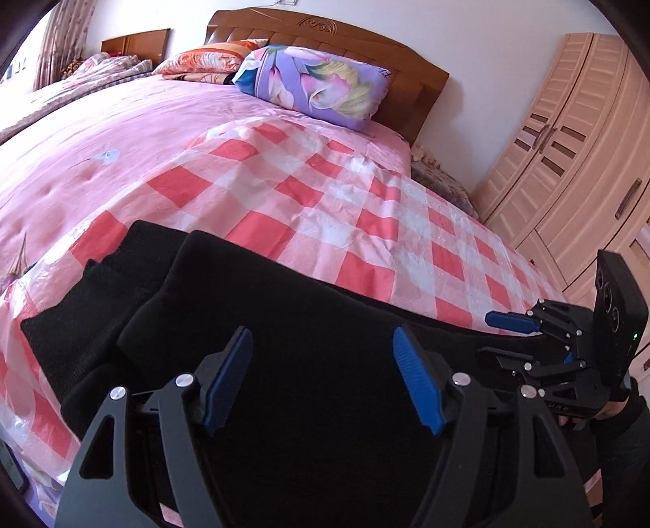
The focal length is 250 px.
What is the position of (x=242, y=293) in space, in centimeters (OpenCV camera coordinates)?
(-5.1, 1.6, 15.2)

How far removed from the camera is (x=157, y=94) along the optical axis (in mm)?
677

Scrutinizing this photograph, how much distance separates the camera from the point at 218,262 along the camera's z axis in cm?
15.5

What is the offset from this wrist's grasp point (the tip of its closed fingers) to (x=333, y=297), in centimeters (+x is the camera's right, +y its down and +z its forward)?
(0.7, -1.4, 4.7)

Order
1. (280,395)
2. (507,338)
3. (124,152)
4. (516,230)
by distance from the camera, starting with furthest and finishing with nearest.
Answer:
(516,230) → (124,152) → (507,338) → (280,395)

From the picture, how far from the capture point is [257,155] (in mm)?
321

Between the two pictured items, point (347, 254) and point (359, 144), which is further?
point (359, 144)

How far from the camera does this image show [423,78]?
3.698ft

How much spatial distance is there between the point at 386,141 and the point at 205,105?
83.0 cm

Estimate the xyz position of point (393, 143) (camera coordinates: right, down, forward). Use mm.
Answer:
(353, -633, 1125)

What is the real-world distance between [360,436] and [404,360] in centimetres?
6.9

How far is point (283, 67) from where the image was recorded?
82.7 centimetres

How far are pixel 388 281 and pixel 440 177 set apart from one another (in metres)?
1.473

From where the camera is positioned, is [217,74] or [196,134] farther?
[217,74]

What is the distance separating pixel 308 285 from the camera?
0.174 metres

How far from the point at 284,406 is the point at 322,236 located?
0.594ft

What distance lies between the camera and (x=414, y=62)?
3.550 ft

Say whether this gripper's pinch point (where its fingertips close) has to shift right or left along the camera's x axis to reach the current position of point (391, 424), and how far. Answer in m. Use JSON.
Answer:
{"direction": "right", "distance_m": 0.045}

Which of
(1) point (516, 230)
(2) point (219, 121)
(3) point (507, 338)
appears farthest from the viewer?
(1) point (516, 230)

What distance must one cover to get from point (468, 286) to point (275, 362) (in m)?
0.279

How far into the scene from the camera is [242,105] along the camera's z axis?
79.4cm

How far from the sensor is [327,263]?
242 mm

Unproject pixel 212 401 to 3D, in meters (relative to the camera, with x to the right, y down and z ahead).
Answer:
(-0.035, 0.042, 0.066)

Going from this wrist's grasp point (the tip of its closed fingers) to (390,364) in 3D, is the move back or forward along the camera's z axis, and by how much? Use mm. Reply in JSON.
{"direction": "forward", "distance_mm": 33}

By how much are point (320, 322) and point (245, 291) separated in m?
0.053

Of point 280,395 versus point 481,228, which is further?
point 481,228

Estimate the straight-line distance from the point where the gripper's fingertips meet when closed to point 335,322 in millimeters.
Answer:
38
